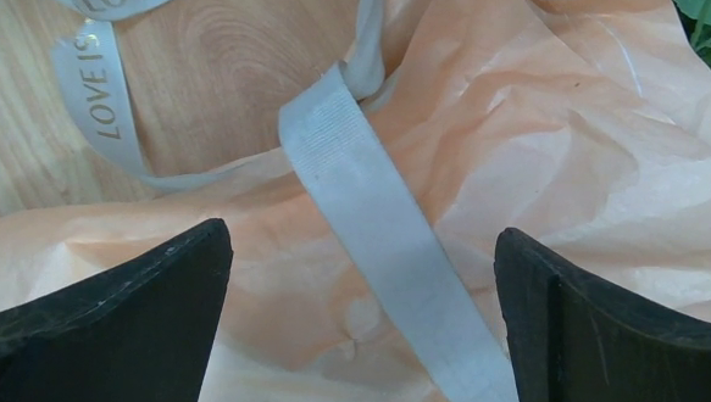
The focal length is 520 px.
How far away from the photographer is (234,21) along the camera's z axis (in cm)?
22.4

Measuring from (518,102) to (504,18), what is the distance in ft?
0.107

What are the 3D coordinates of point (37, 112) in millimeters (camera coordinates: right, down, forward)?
(-132, -37, 221)

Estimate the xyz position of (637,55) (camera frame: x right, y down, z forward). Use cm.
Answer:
(9.9, -5.1, 17.5)

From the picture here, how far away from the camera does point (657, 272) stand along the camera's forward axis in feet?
0.566

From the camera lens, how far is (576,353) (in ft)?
0.274

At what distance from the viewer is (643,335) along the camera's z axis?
0.068 m

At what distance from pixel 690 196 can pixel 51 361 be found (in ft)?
0.529

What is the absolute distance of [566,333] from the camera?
88 millimetres

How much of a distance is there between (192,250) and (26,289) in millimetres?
84

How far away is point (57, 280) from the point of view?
17.3 cm

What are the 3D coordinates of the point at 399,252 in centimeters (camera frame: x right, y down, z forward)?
(1.3, 1.5, 15.9)

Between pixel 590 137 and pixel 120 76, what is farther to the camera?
pixel 120 76

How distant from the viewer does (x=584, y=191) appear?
15.9cm

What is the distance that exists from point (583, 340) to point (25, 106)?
23.0 cm

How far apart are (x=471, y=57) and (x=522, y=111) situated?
28 mm

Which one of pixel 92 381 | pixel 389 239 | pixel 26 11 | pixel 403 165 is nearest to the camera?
pixel 92 381

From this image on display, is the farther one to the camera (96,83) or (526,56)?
(96,83)

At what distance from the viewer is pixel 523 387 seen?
117 mm

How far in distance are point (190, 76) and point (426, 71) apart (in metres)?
0.105

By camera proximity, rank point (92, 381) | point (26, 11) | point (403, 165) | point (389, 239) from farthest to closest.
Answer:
point (26, 11), point (403, 165), point (389, 239), point (92, 381)

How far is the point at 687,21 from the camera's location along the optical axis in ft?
0.601

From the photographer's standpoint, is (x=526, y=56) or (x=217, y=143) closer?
(x=526, y=56)
